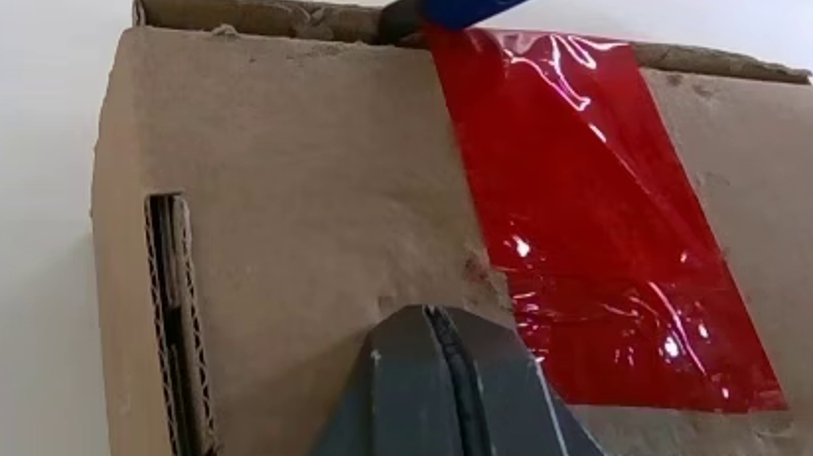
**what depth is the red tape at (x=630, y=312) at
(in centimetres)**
That's 11.6 cm.

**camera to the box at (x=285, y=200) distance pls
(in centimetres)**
Approximately 10.3 cm.

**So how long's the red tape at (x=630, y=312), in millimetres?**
I make the red tape at (x=630, y=312) about 67 mm.

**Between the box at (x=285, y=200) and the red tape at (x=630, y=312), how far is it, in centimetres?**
It's about 5.4 cm.

